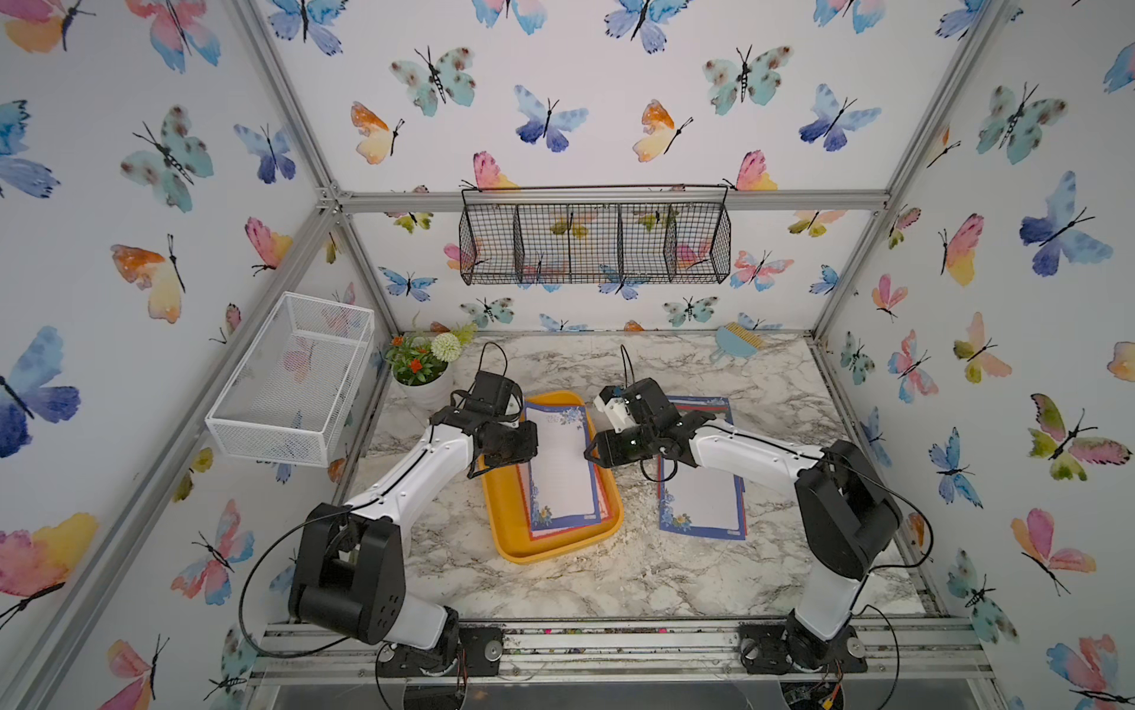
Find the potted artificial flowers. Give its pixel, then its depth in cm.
(421, 366), 96.4 cm
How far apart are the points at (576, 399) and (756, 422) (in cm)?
43.5
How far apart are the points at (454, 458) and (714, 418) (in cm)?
37.8
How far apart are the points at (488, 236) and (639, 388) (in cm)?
53.1
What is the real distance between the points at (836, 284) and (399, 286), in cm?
112.5
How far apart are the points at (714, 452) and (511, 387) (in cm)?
33.6
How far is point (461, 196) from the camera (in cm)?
92.5
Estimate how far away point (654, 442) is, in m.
0.706
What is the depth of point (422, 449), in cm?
55.4
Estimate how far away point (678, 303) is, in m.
1.213
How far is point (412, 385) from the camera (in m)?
0.981
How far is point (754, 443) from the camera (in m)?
0.585
